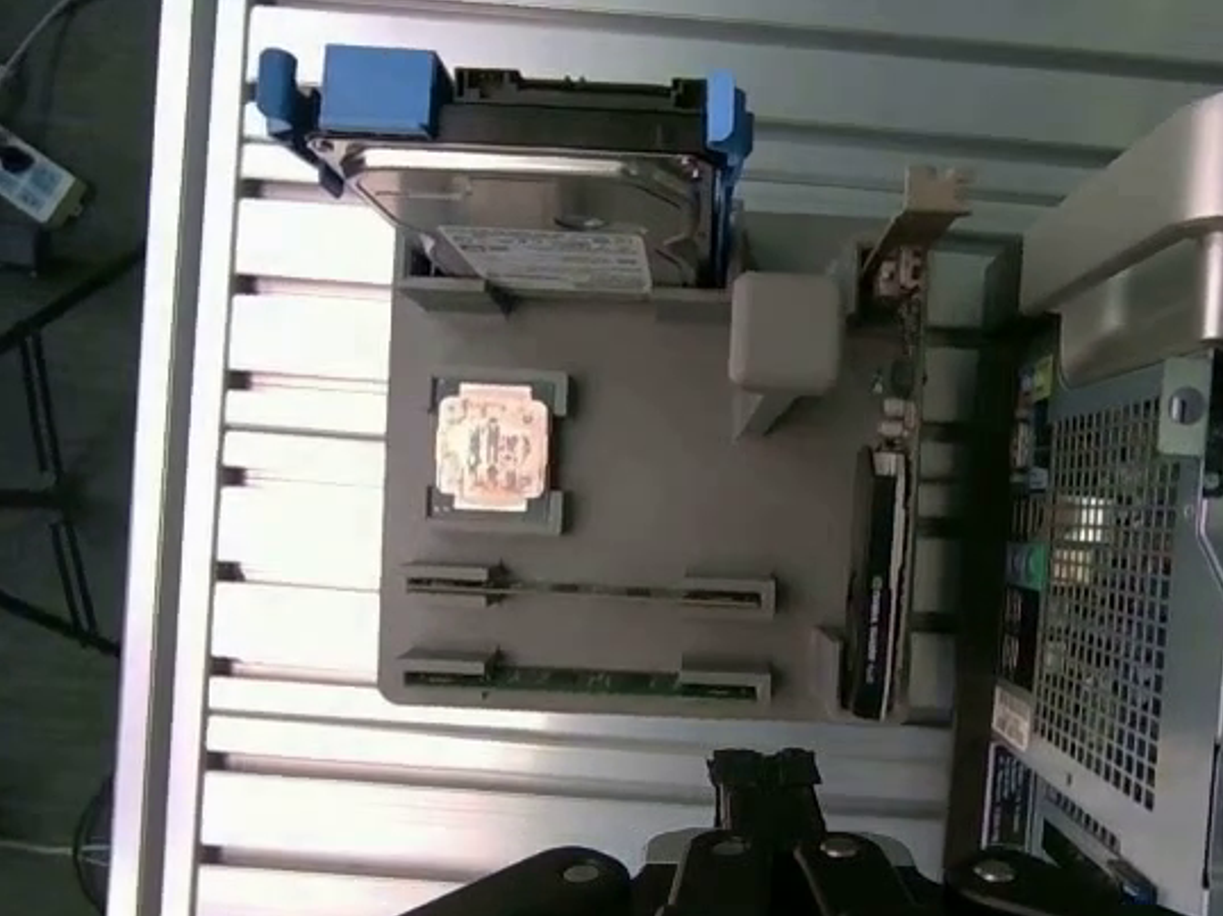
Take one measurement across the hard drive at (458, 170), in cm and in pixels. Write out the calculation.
Actual size ≈ 11.1 cm
Endpoints: (304, 158), (730, 193)
Size in the image = √((730 - 304)² + (193 - 158)²) = 427 px
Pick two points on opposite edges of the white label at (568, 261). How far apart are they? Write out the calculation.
Actual size ≈ 6.1 cm
Endpoints: (465, 258), (647, 265)
Size in the image = √((647 - 465)² + (265 - 258)²) = 182 px
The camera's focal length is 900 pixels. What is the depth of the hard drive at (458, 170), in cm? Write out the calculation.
Distance = focal length · actual size / size in the image = 900 · 11.1 / 427 = 23.4 cm
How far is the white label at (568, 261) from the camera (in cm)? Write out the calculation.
Distance = focal length · actual size / size in the image = 900 · 6.1 / 182 = 30.2 cm
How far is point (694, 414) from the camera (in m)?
0.363
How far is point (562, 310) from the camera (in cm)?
36.1
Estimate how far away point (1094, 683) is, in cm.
27.3
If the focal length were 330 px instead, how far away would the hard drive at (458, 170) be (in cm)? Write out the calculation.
Distance = focal length · actual size / size in the image = 330 · 11.1 / 427 = 8.6 cm
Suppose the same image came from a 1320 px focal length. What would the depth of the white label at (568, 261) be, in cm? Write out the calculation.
Distance = focal length · actual size / size in the image = 1320 · 6.1 / 182 = 44.2 cm
